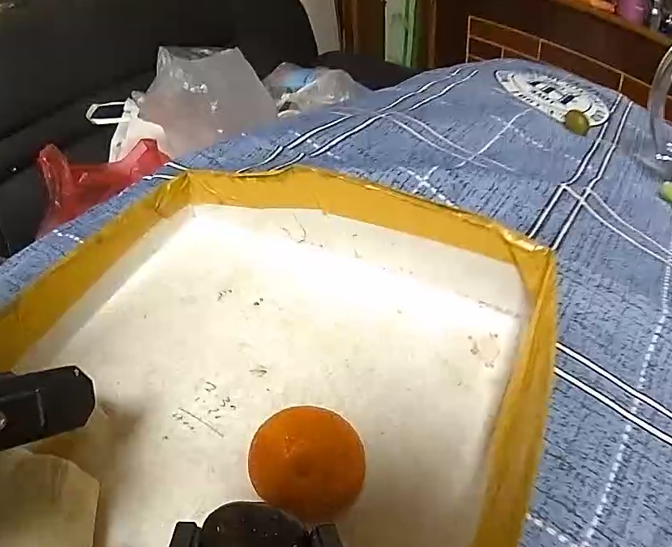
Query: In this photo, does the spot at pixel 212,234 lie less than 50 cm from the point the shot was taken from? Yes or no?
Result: Yes
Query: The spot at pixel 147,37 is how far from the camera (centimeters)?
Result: 89.5 cm
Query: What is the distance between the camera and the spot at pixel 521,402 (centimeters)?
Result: 14.9 cm
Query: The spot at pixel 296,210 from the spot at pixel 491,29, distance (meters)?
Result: 1.056 m
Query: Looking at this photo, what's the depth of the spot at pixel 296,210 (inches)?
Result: 9.4 in
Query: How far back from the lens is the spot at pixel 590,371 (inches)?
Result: 8.0 in
